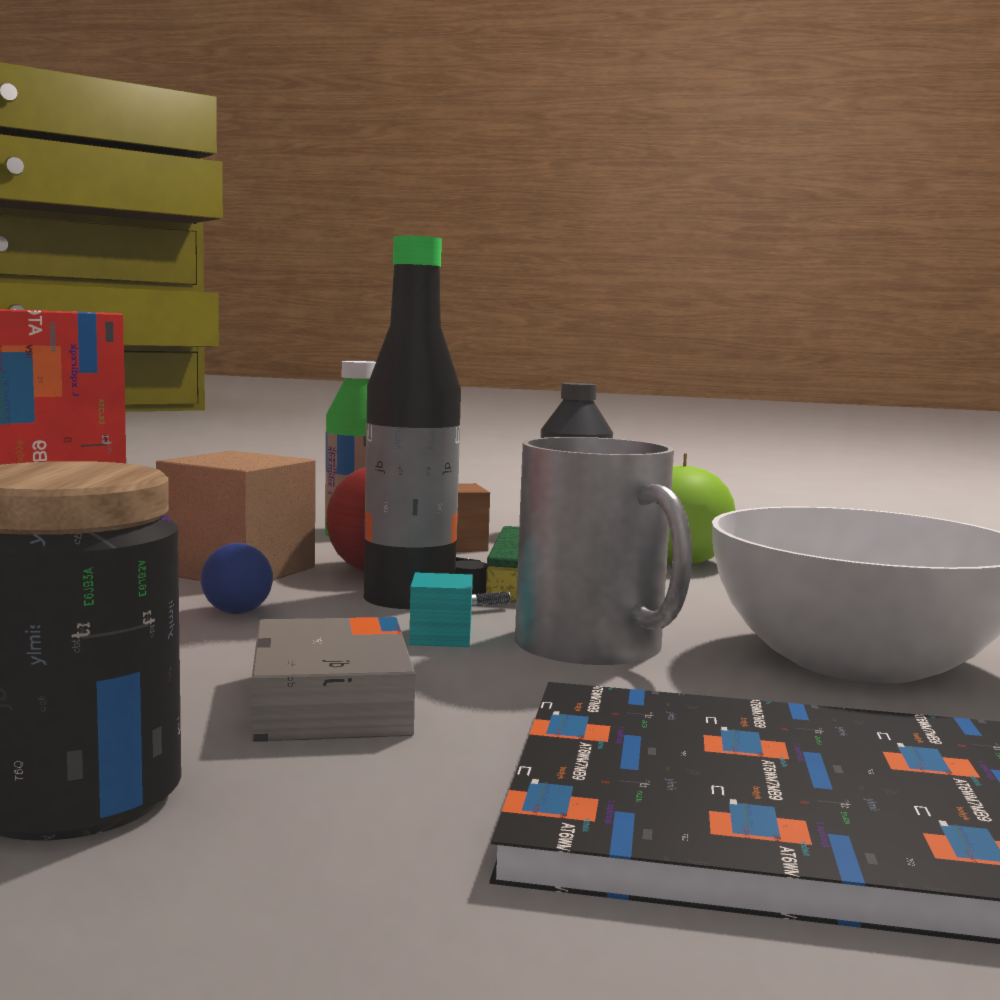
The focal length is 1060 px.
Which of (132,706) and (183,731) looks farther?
(183,731)

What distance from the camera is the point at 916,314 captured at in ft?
9.154

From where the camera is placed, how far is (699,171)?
282.3 cm

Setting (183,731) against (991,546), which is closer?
(183,731)

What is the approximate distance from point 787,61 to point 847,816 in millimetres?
2753

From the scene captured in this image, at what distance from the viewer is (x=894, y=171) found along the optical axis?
108.07 inches

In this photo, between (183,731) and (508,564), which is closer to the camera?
(183,731)

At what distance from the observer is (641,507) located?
1.856 ft

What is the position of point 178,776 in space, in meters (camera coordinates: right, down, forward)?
(-0.120, 0.103, 0.397)

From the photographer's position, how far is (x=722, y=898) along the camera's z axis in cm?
33.5

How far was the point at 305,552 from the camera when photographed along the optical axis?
2.496ft

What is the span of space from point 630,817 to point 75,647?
195mm

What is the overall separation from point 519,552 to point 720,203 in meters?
2.442

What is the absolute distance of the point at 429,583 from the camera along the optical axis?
23.60 inches

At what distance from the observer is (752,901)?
334 millimetres

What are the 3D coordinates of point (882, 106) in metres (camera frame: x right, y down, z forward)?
(0.982, -1.010, 2.726)

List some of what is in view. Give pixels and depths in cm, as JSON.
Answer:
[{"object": "ball", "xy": [236, 578], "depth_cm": 62.5}, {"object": "box", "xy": [243, 508], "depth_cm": 69.7}]

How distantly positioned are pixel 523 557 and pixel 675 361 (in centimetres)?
240.1
